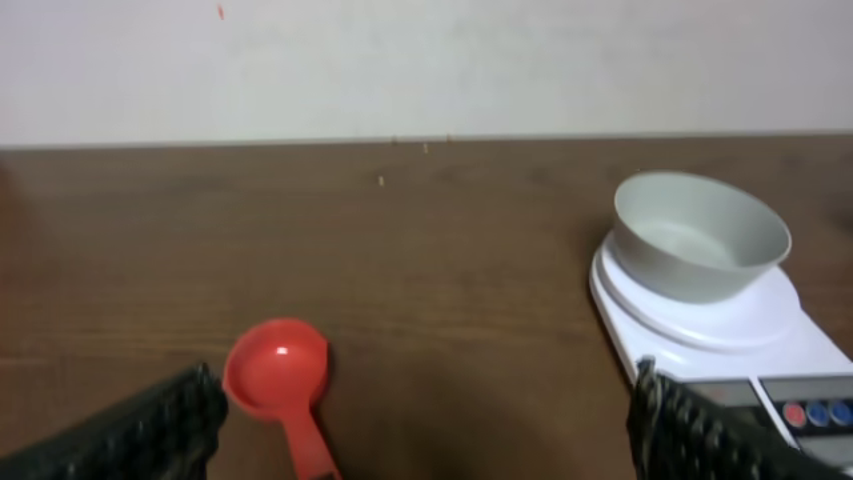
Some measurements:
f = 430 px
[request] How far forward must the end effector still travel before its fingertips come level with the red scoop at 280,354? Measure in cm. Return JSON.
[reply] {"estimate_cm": 16.6}
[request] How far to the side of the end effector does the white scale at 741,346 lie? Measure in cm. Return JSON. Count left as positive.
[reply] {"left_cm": -20.9}
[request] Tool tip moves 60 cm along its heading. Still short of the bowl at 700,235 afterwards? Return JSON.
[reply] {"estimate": false}
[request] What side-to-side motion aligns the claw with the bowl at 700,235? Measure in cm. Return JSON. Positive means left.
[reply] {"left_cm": -22.9}
